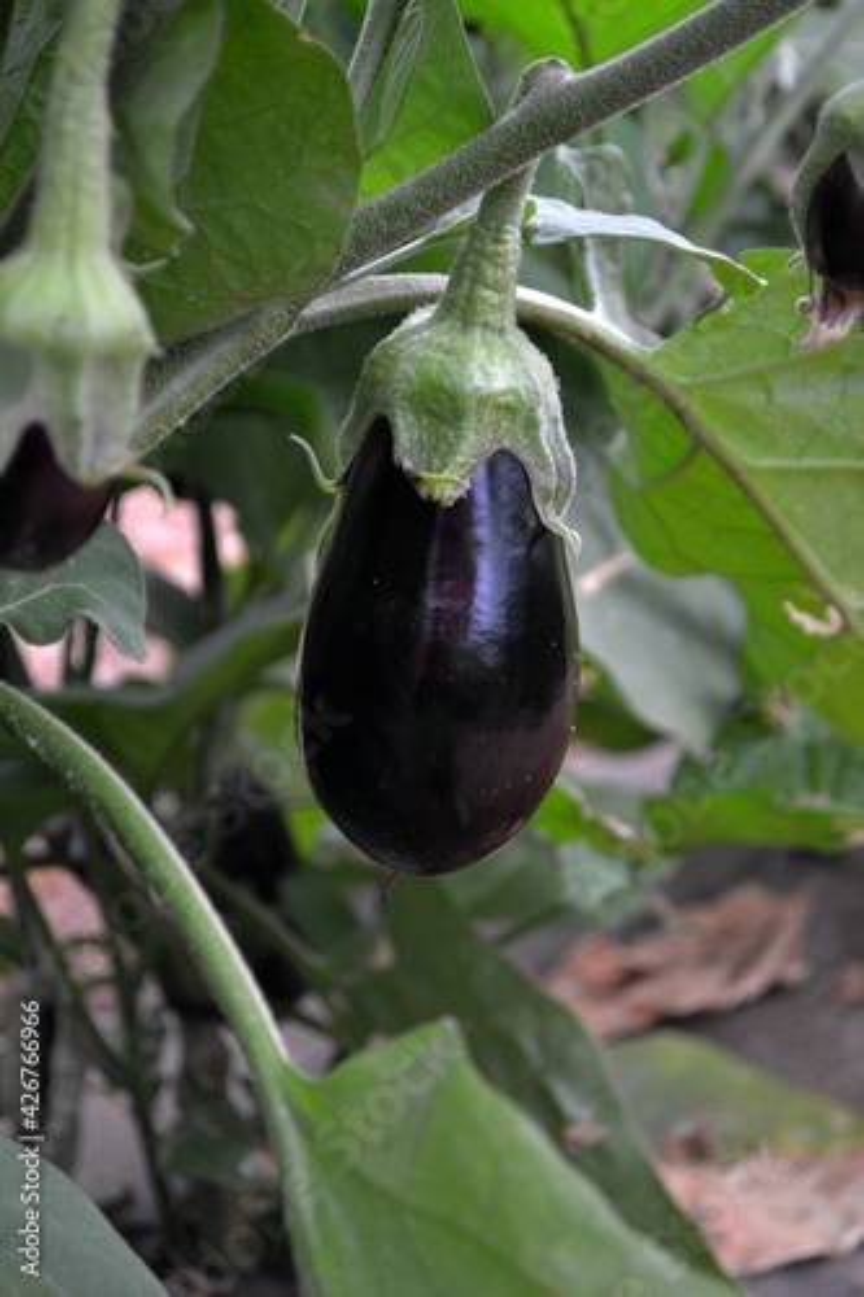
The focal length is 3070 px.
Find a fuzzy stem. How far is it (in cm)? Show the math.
Position in the image: (489, 260)
Edges: (470, 322), (525, 167)
Apparent span = √((525 − 470)² + (322 − 167)²) = 164 px
True span ≈ 4.3 cm
Depth = focal length × true span / apparent span = 3070 × 4.3 / 164 = 80.5 cm
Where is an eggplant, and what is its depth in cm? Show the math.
Position in the image: (434, 662)
Edges: (387, 424), (429, 875)
Apparent span = √((429 − 387)² + (875 − 424)²) = 453 px
True span ≈ 11.8 cm
Depth = focal length × true span / apparent span = 3070 × 11.8 / 453 = 80.0 cm
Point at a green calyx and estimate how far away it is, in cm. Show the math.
Position in the image: (470, 377)
Edges: (457, 499), (491, 190)
Apparent span = √((491 − 457)² + (499 − 190)²) = 311 px
True span ≈ 8.1 cm
Depth = focal length × true span / apparent span = 3070 × 8.1 / 311 = 80.0 cm
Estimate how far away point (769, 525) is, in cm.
99.9
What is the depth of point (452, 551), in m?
0.791
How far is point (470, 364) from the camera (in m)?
0.802
